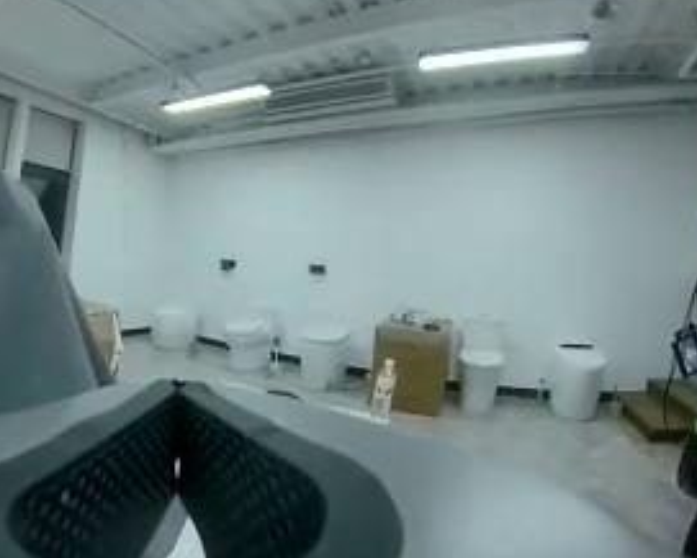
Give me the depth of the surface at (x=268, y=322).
About 4.10 meters.
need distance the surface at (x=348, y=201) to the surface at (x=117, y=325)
About 2.58 meters.
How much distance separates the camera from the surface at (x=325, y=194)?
About 4.14 meters.
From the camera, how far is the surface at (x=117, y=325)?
About 2.52 meters.
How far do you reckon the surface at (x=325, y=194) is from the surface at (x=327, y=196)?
About 0.04 meters.
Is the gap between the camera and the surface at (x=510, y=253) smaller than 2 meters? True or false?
False.
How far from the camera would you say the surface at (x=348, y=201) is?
About 4.09 meters.
